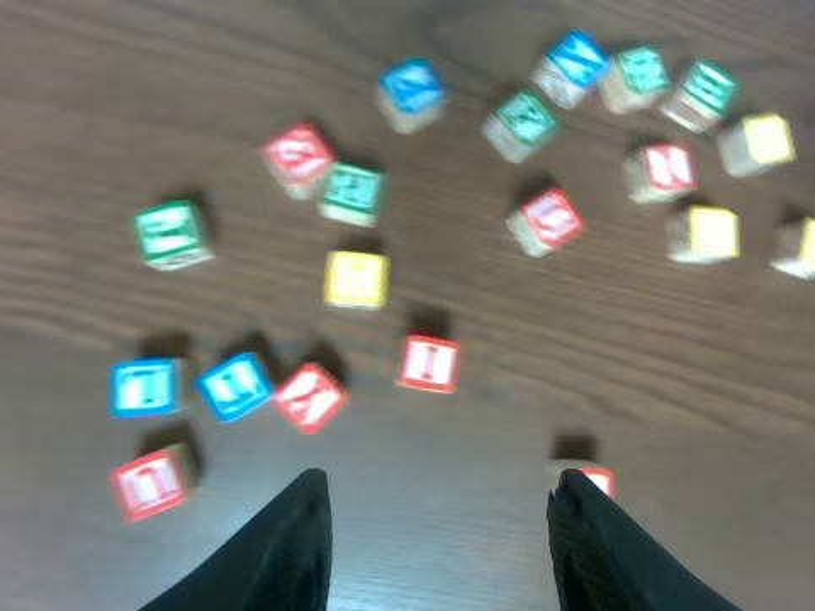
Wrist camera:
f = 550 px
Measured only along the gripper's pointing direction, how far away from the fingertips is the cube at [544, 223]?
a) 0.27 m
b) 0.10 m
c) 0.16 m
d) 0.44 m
a) 0.27 m

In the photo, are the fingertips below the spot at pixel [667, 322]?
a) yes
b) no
a) yes

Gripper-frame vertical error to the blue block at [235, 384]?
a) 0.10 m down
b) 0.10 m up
a) 0.10 m down

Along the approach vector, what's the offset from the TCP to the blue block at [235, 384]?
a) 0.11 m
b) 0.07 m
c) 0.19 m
c) 0.19 m

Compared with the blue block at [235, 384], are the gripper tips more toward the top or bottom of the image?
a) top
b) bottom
b) bottom

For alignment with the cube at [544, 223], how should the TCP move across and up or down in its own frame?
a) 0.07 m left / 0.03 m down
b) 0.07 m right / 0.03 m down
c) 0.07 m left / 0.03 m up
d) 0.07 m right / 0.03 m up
b) 0.07 m right / 0.03 m down

